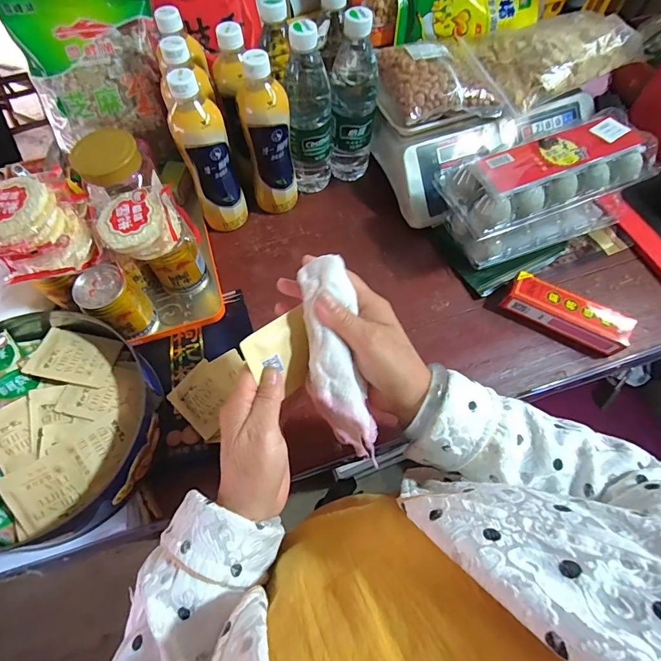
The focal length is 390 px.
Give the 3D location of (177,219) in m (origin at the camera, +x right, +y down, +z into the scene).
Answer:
(-0.174, -0.127, 0.431)

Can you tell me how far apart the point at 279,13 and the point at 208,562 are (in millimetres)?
539

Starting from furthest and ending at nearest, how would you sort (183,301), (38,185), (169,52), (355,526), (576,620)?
(183,301) > (169,52) > (38,185) > (355,526) > (576,620)

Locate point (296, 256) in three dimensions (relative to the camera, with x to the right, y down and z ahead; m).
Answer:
(-0.048, -0.103, 0.533)

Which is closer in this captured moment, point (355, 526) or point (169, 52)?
point (355, 526)

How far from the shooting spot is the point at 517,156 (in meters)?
0.431

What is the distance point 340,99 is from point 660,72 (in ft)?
1.307

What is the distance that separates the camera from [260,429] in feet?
0.885

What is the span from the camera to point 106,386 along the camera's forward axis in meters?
0.408

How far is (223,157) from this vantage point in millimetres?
455

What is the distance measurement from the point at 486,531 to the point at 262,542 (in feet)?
0.468

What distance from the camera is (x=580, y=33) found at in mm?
473

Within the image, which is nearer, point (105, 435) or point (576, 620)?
point (576, 620)

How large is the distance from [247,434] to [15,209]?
0.313m

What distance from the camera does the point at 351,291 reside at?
0.307m

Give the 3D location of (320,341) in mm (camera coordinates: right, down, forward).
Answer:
(-8, 8, 295)

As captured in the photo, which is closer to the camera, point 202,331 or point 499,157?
point 499,157

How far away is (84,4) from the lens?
444 mm

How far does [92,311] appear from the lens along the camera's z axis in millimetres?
406

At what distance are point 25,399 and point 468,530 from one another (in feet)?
1.384

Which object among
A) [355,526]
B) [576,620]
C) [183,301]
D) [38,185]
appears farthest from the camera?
[183,301]

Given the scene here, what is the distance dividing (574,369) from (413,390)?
0.274m

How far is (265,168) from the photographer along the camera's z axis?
490mm
